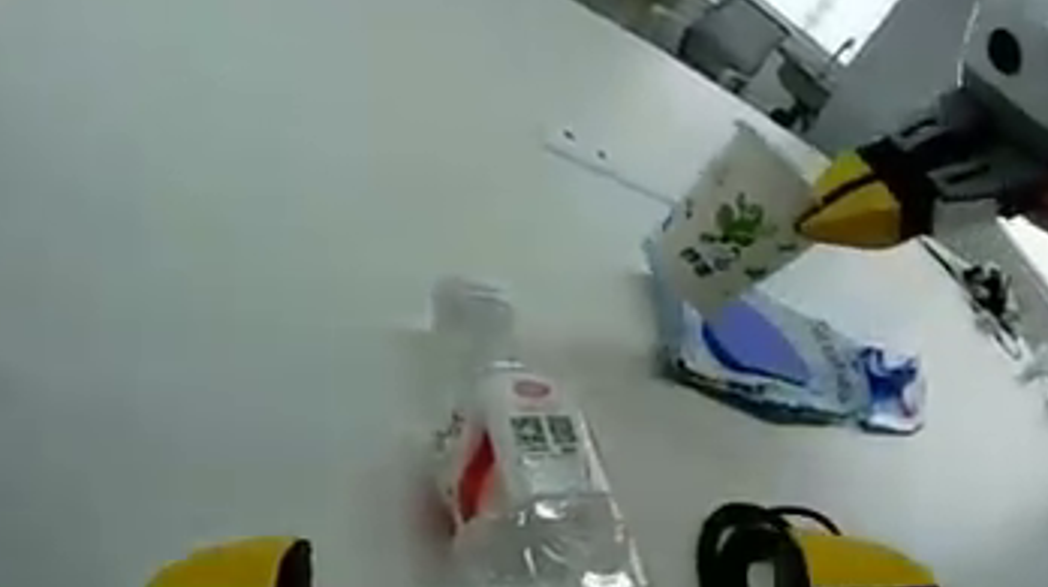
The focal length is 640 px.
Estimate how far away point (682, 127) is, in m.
0.807
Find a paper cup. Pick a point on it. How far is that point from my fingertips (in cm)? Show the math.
Where the fingertips would meet: pixel (530, 509), depth ~ 12.4 cm
Paper cup: pixel (727, 233), depth ~ 29.3 cm
Ahead = object depth - fingertip depth = 29.3 - 12.4 = 16.9 cm
Right of the fingertips ~ 9.0 cm
Down from the fingertips ~ -6.5 cm
Distance = sqrt(ahead**2 + right**2 + down**2) = sqrt(16.9**2 + 9.0**2 + (-6.5)**2) = 20.2 cm
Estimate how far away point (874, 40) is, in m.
2.952
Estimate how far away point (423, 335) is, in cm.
29.1
